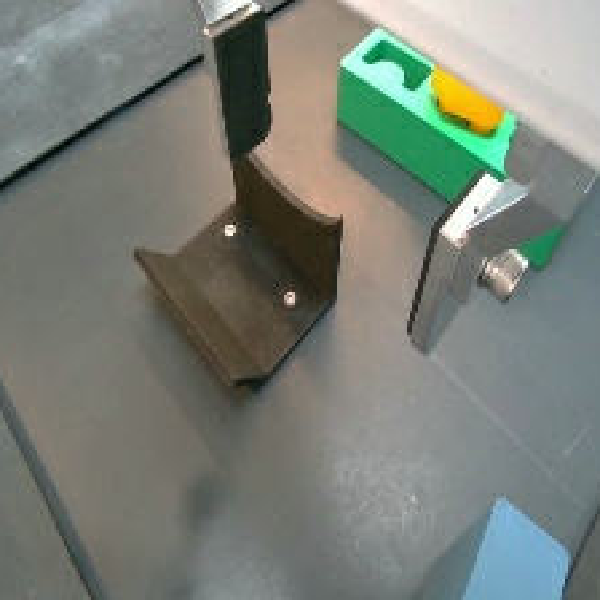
Query: How far off is the surface at [62, 531] from the fixture at [242, 293]? In cm, please. Reply in plain English.
Result: Best guess: 17.3 cm.
Query: Give a pixel on any block, and its distance along the optical axis in cm.
Result: [403, 124], 38.5 cm
Query: Pick the nearer of the surface at [54, 502] and the surface at [145, 188]. Reply in plain English.
Result: The surface at [54, 502] is nearer the lens.
Query: How far into the scene is the surface at [381, 234], counting from the camera? In cm, please. Reply in plain English.
Result: It's about 37.5 cm away.
